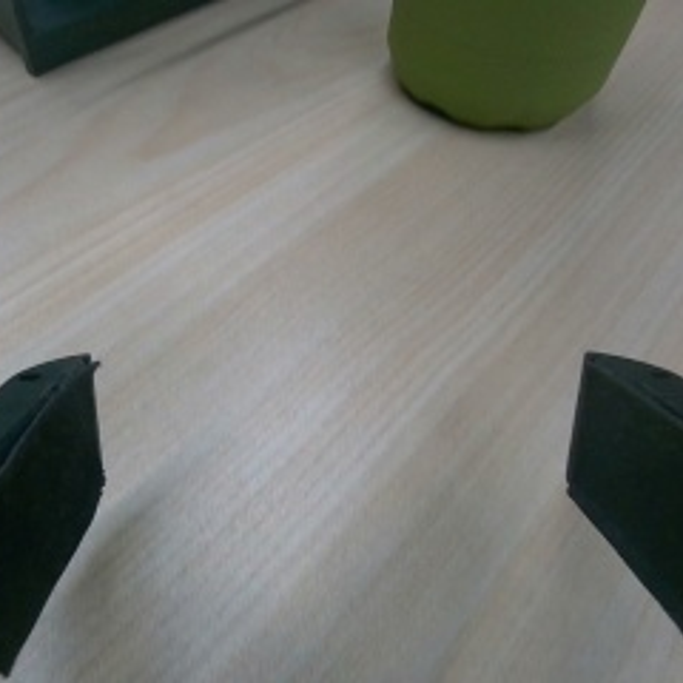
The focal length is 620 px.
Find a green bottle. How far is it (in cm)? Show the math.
Pixel: (502, 64)
Endpoints: (394, 65), (613, 65)
Span in the image = 613 − 394 = 219 px
Real span ≈ 6.3 cm
Distance = focal length × real span / span in the image = 620 × 6.3 / 219 = 17.8 cm
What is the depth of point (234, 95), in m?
0.196
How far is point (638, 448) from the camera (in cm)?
8.0
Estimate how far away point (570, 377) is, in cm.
13.8
